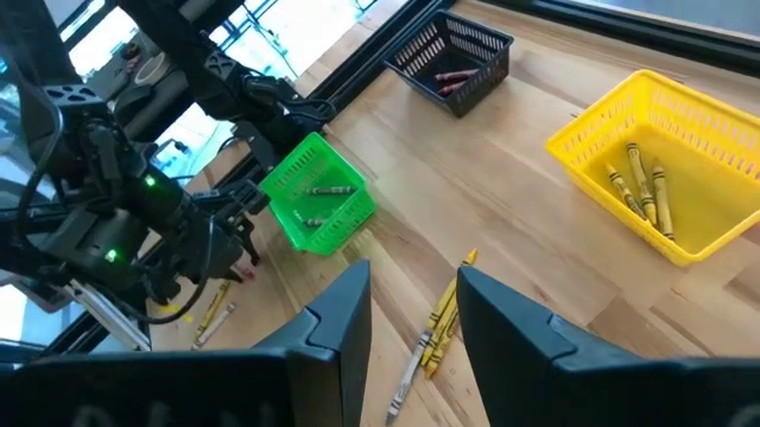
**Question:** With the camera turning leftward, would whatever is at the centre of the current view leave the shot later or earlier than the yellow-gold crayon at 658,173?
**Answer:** later

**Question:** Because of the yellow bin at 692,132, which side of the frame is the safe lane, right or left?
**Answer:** left

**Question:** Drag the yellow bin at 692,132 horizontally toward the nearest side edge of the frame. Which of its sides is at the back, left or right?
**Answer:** left

